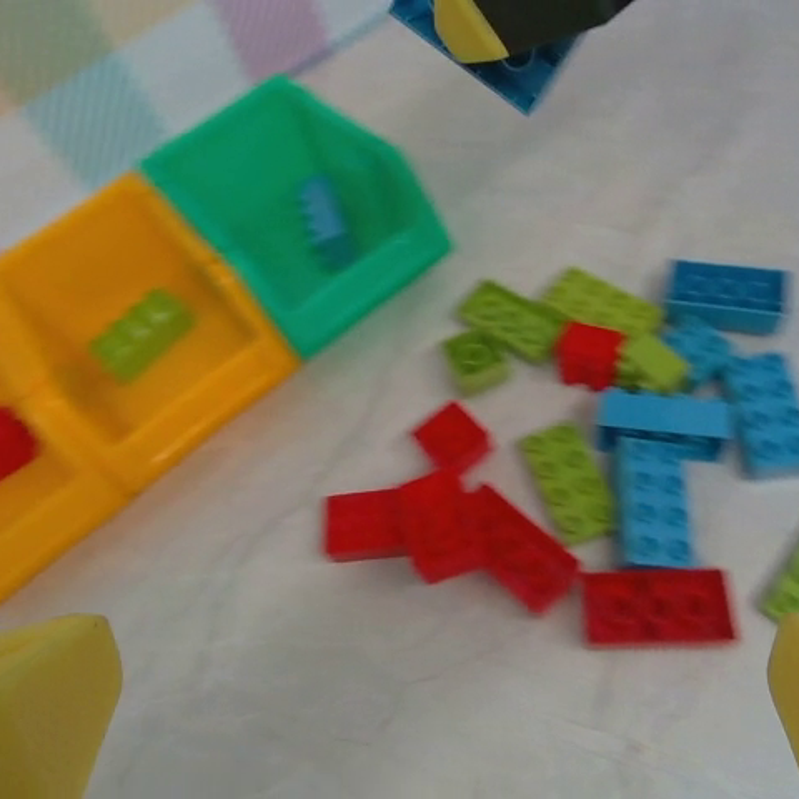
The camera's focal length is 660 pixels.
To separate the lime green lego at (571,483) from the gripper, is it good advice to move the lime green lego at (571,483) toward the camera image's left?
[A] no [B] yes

A

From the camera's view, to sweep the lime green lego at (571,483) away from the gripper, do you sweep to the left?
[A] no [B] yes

A

